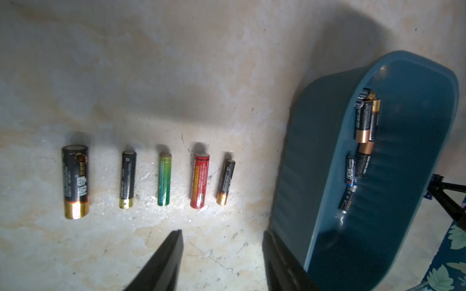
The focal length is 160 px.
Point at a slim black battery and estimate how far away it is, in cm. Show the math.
Position in the image: (128, 155)
Edges: (126, 208), (129, 150)
Apparent size = √((129 − 126)² + (208 − 150)²) = 58 px
Actual size ≈ 4.5 cm
Depth = focal length × actual size ÷ apparent size = 160 × 4.5 ÷ 58 = 12.4 cm
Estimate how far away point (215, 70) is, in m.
0.136
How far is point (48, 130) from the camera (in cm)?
10.9
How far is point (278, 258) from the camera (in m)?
0.079
